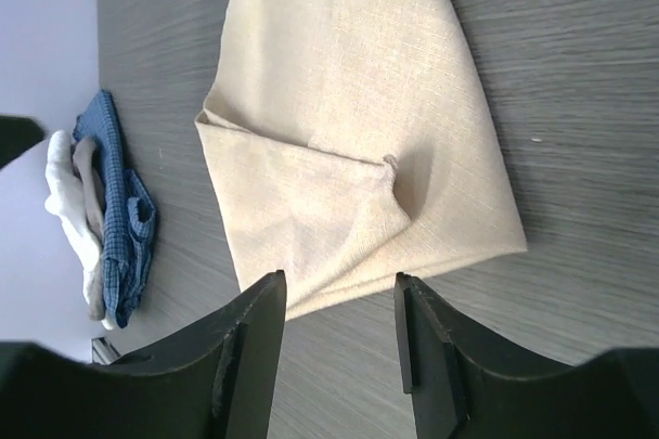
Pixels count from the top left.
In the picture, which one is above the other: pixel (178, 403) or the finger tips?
The finger tips.
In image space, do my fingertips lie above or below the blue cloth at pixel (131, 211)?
Below.
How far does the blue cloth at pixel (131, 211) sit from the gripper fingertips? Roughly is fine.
17 in.
